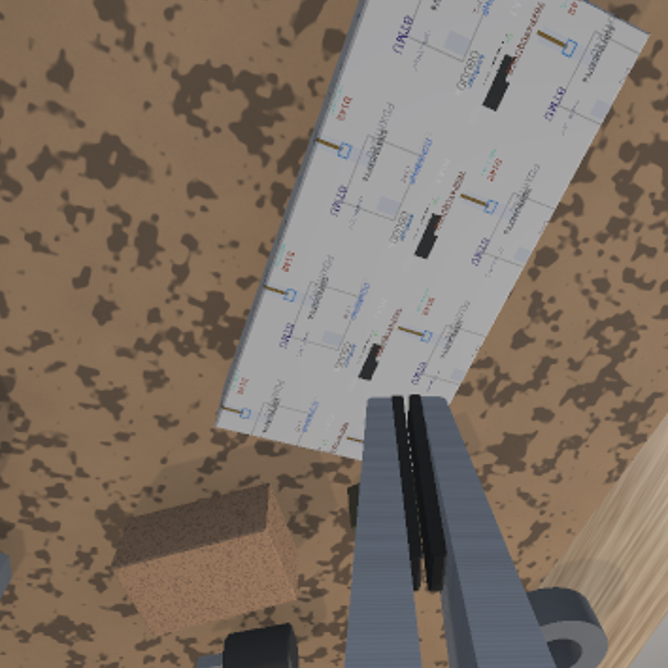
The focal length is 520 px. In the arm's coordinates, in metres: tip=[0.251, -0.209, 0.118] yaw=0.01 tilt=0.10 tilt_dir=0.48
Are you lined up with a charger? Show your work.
Charger: pixel (253, 661)
Where the gripper would land: (366, 270)
Offset right in the image ≈ -0.058 m
Offset up in the image ≈ -0.215 m
Image right, in the arm's axes = (cos(yaw), sin(yaw)) = (cos(0.01), sin(0.01)) = (1.000, 0.010)
Image up, in the arm's axes = (-sin(yaw), cos(yaw)) = (-0.010, 1.000)
Move = offset right × image right + offset up × image up = -0.058 × (1.000, 0.010) + (-0.215) × (-0.010, 1.000) = (-0.056, -0.216) m
New position = tip + move = (0.251, -0.209) + (-0.056, -0.216) = (0.195, -0.425) m
Distance to move = √((-0.056)² + (-0.216)²) = 0.223 m
Lined up (within 0.02 m)? 0.223 ≥ 0.02, so no
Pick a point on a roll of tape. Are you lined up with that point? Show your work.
Roll of tape: pixel (568, 621)
Where the gripper would land: (366, 270)
Offset right in the image ≈ 0.108 m
Offset up in the image ≈ -0.214 m
Image right, in the arm's axes = (cos(yaw), sin(yaw)) = (cos(0.01), sin(0.01)) = (1.000, 0.010)
Image up, in the arm's axes = (-sin(yaw), cos(yaw)) = (-0.010, 1.000)
Move = offset right × image right + offset up × image up = 0.108 × (1.000, 0.010) + (-0.214) × (-0.010, 1.000) = (0.110, -0.213) m
New position = tip + move = (0.251, -0.209) + (0.110, -0.213) = (0.361, -0.422) m
Distance to move = √(0.110² + (-0.213)²) = 0.240 m
Lined up (within 0.02 m)? 0.240 ≥ 0.02, so no
